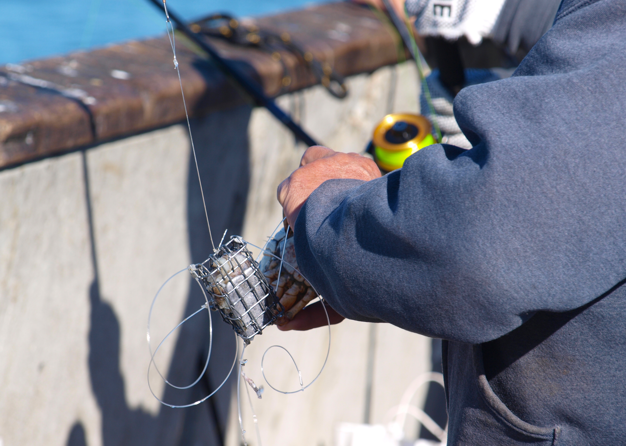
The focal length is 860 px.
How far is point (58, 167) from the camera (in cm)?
93.1
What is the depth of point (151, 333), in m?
1.120
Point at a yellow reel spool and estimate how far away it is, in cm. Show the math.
Position in the image: (400, 138)
Edges: (375, 158), (425, 119)
Span in pixels = √((425 − 375)² + (158 − 119)²) = 63 px
True span ≈ 6.5 cm
Distance from the camera = focal length × true span / span in pixels = 860 × 6.5 / 63 = 88.7 cm
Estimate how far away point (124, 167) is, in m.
1.018
